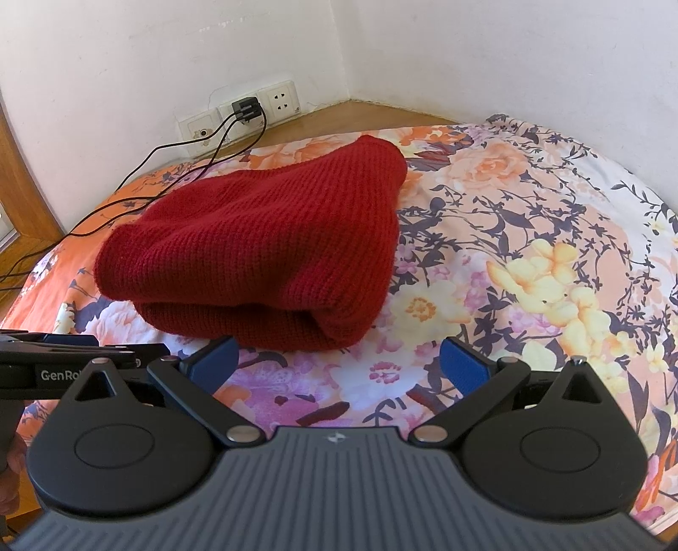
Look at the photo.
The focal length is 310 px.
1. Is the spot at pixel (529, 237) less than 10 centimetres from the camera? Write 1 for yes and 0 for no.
0
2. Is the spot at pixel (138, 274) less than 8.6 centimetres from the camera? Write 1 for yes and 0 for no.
0
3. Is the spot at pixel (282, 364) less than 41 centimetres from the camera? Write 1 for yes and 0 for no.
1
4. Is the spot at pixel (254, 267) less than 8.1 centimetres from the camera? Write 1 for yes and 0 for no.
0
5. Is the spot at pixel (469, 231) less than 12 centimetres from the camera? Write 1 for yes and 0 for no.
0
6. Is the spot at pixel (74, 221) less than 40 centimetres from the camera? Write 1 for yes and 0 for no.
0
